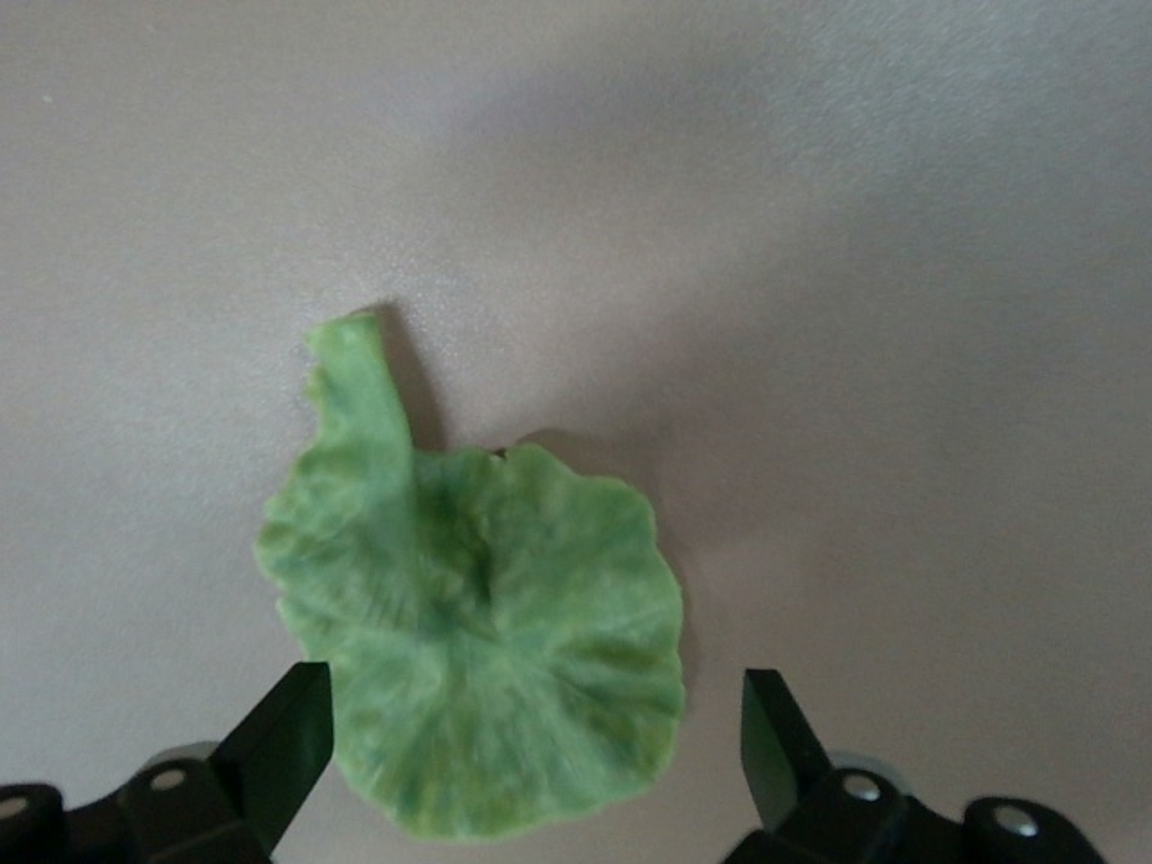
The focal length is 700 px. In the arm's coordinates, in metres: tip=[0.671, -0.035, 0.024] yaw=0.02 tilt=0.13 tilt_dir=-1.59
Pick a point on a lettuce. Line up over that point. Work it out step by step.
Lettuce: at (477, 639)
Going straight down, the gripper lands at: (543, 653)
Offset right in the picture ≈ -0.018 m
Offset up in the picture ≈ 0.004 m
Picture right, in the arm's axes = (cos(yaw), sin(yaw)) = (cos(0.02), sin(0.02)) = (1.000, 0.020)
Picture up, in the arm's axes = (-sin(yaw), cos(yaw)) = (-0.020, 1.000)
Move = offset right × picture right + offset up × picture up = -0.018 × (1.000, 0.020) + 0.004 × (-0.020, 1.000) = (-0.018, 0.004) m
Target = tip + move = (0.671, -0.035) + (-0.018, 0.004) = (0.653, -0.031) m
Length of the move = √((-0.018)² + 0.004²) = 0.018 m
Lined up to begin with (within 0.02 m)? 0.018 < 0.02, so yes
